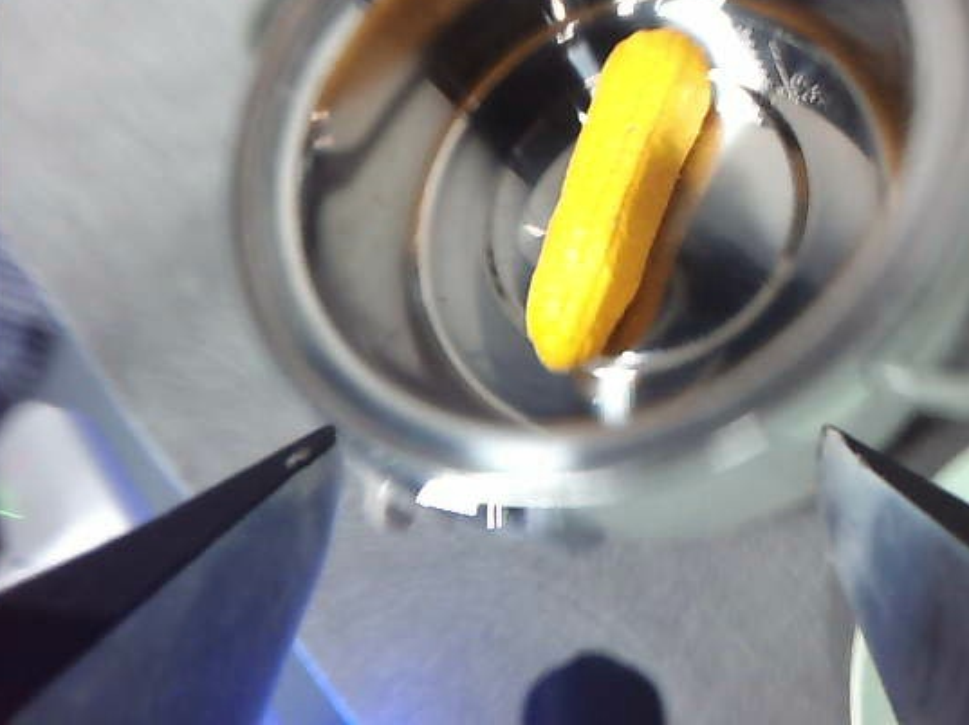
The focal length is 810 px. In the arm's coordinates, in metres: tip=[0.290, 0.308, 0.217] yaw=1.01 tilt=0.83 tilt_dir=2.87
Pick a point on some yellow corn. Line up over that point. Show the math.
Yellow corn: at (619, 192)
Where the gripper would land: (730, 566)
Offset right in the image ≈ -0.021 m
Offset up in the image ≈ 0.118 m
Image right, in the arm's axes = (cos(yaw), sin(yaw)) = (cos(1.01), sin(1.01)) = (0.532, 0.847)
Image up, in the arm's axes = (-sin(yaw), cos(yaw)) = (-0.847, 0.532)
Move = offset right × image right + offset up × image up = -0.021 × (0.532, 0.847) + 0.118 × (-0.847, 0.532) = (-0.111, 0.045) m
Target = tip + move = (0.290, 0.308) + (-0.111, 0.045) = (0.179, 0.353) m
Distance to move = √((-0.111)² + 0.045²) = 0.120 m
Lined up to begin with (within 0.02 m)? 0.120 ≥ 0.02, so no
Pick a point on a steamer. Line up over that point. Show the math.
Steamer: at (262, 222)
Where the gripper would land: (730, 566)
Offset right in the image ≈ -0.127 m
Offset up in the image ≈ 0.093 m
Image right, in the arm's axes = (cos(yaw), sin(yaw)) = (cos(1.01), sin(1.01)) = (0.532, 0.847)
Image up, in the arm's axes = (-sin(yaw), cos(yaw)) = (-0.847, 0.532)
Move = offset right × image right + offset up × image up = -0.127 × (0.532, 0.847) + 0.093 × (-0.847, 0.532) = (-0.146, -0.058) m
Target = tip + move = (0.290, 0.308) + (-0.146, -0.058) = (0.144, 0.250) m
Distance to move = √((-0.146)² + (-0.058)²) = 0.157 m
Lined up to begin with (within 0.02 m)? 0.157 ≥ 0.02, so no
